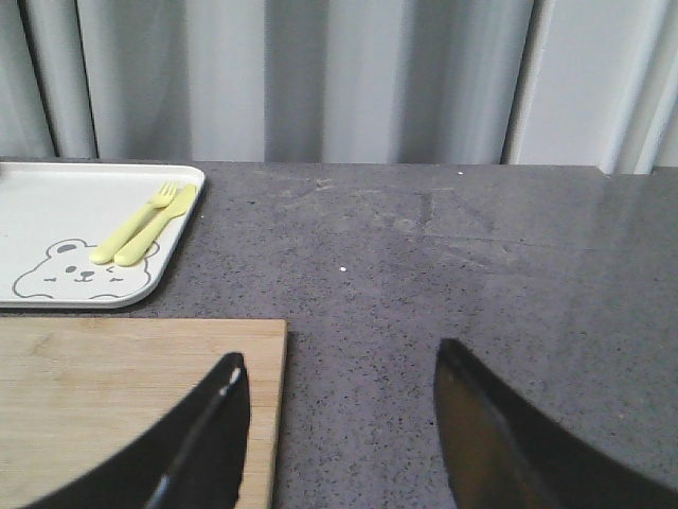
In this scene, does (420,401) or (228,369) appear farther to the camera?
(420,401)

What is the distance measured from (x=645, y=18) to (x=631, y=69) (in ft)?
0.188

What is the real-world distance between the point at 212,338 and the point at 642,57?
1.902 feet

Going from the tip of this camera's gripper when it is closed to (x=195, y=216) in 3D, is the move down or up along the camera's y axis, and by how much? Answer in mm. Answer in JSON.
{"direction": "up", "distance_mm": 59}

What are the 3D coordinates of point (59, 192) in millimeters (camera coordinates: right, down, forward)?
(-313, -56, 596)

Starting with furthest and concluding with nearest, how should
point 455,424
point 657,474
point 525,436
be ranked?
1. point 657,474
2. point 455,424
3. point 525,436

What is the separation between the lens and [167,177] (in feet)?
2.080

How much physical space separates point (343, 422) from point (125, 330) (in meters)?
0.175

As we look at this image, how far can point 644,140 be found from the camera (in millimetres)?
671

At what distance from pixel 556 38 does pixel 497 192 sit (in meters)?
0.190

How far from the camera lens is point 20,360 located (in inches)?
14.20

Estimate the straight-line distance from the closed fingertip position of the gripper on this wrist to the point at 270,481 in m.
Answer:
0.210

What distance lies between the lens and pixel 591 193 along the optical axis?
63.7 cm

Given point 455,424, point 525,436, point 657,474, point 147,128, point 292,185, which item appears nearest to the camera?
point 525,436

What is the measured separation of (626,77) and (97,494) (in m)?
0.724

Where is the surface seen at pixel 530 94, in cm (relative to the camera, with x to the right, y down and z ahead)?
(24.3, -18.4, 65.8)

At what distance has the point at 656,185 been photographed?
66.3 centimetres

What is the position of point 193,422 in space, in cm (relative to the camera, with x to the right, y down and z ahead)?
(-2.3, 2.9, 8.3)

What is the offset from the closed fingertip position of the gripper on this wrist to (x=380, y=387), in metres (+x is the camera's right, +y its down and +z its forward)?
(0.029, 0.071, 0.253)

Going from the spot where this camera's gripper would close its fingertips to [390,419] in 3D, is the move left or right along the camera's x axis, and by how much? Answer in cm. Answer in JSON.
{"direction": "right", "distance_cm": 3.3}

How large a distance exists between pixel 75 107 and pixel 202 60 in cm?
17.0

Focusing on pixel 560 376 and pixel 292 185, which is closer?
pixel 560 376

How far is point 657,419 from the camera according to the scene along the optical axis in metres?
0.352

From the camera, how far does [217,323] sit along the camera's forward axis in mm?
396

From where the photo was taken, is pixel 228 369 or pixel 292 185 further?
pixel 292 185

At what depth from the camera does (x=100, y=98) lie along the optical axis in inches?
26.03

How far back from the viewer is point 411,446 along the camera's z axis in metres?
0.329
